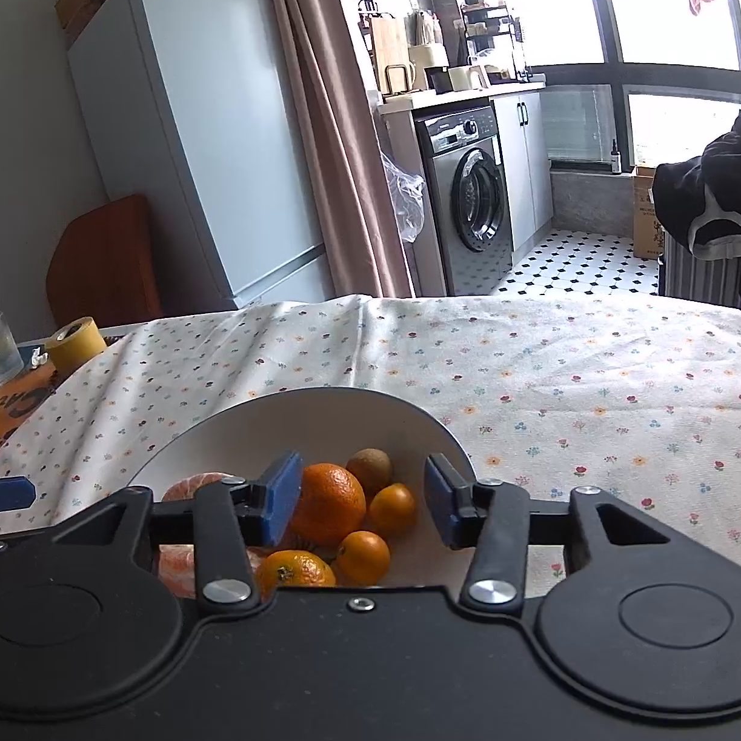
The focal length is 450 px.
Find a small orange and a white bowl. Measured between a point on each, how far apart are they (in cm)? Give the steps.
Small orange: at (393, 509), depth ≈ 21.1 cm
White bowl: at (325, 425), depth ≈ 27.7 cm
Offset in the image plane ≈ 4.9 cm
Depth offset = 27.7 - 21.1 = 6.6 cm
Straight-line distance = √(offset in the image plane² + depth offset²) = √(4.9² + 6.6²) = 8.2 cm
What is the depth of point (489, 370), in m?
0.33
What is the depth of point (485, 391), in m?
0.31
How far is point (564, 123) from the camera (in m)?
2.24
